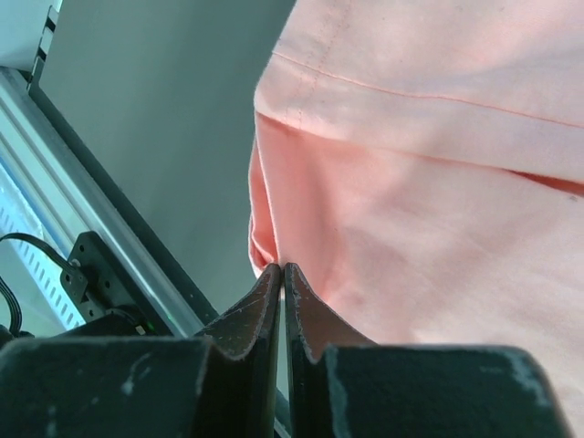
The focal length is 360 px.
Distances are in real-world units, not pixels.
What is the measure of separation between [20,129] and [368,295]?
0.356 m

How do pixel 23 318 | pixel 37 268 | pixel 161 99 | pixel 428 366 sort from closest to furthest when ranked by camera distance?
pixel 428 366 < pixel 161 99 < pixel 37 268 < pixel 23 318

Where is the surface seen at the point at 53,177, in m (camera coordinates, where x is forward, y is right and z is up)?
(0.319, -0.215, 0.040)

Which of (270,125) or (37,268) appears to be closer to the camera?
(270,125)

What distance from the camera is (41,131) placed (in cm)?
32.3

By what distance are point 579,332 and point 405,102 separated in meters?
0.115

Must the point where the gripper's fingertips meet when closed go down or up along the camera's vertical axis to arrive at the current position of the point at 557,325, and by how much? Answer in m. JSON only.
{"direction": "down", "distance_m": 0.021}

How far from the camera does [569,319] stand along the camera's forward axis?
0.139m

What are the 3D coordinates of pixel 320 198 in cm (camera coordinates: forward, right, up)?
(17.3, 1.4, 1.1)

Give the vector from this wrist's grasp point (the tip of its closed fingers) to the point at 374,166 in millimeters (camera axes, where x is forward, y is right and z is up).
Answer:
(17, 42, 46)

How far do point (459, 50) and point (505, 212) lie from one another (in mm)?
68

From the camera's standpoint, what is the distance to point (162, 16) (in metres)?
0.227

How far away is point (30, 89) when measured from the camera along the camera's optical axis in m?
0.341

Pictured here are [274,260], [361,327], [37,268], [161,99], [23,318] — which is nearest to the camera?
[274,260]

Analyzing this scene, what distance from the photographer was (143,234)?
283 mm

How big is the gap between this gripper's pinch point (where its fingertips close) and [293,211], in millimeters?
30

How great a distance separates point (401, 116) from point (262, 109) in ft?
0.211

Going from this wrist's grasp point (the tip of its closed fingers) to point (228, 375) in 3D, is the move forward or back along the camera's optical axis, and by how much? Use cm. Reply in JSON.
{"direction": "back", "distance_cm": 10.8}

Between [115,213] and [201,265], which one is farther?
[115,213]

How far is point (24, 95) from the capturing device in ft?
1.126

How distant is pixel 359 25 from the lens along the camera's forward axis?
15.9 cm

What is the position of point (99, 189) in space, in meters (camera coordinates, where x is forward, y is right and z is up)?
(0.302, -0.164, 0.028)

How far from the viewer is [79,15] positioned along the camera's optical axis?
0.266 meters

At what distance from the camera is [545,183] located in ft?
0.456

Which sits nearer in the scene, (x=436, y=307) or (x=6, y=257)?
(x=436, y=307)

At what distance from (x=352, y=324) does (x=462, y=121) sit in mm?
109
